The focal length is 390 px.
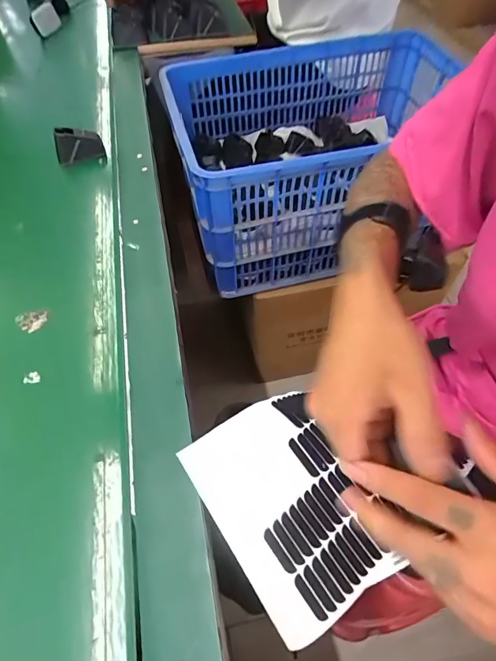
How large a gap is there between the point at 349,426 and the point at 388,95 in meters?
0.94

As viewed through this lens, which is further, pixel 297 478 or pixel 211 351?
pixel 211 351

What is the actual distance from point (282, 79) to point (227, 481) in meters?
0.85

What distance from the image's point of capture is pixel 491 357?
0.38 m

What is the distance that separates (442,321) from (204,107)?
686 mm

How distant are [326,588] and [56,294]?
1491mm

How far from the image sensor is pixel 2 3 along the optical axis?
1.03 meters

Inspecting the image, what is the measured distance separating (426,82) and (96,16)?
82.8 cm

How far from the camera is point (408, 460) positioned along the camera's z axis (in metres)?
0.24

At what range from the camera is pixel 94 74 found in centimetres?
134.7

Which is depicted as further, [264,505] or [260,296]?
[260,296]

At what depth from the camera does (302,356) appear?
3.446 feet

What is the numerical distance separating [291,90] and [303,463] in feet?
2.73

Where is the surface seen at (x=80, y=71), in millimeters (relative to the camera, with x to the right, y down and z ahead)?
(-549, -845, 1289)

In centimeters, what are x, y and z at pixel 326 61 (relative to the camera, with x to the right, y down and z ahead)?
(16.7, -57.2, 83.7)

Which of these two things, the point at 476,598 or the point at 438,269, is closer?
the point at 476,598

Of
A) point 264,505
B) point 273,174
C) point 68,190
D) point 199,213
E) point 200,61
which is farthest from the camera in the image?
point 68,190

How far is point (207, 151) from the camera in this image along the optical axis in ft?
2.88

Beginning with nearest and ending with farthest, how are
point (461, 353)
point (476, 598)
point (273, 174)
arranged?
1. point (476, 598)
2. point (461, 353)
3. point (273, 174)

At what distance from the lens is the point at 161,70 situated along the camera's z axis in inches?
30.70

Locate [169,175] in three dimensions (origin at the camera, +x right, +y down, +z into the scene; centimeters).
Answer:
(-20.2, -40.0, 101.6)

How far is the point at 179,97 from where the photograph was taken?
85.2 cm
